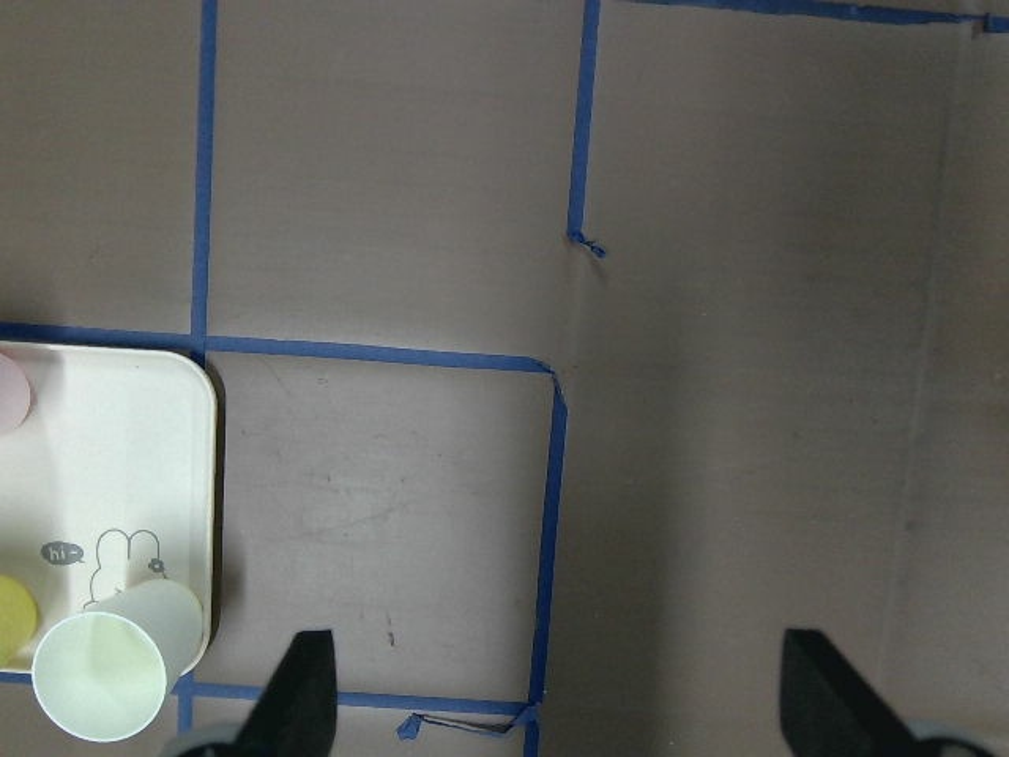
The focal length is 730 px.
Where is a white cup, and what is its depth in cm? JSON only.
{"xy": [106, 666], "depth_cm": 45.9}
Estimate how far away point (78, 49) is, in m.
0.457
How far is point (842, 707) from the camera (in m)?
0.118
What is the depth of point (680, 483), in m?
0.491
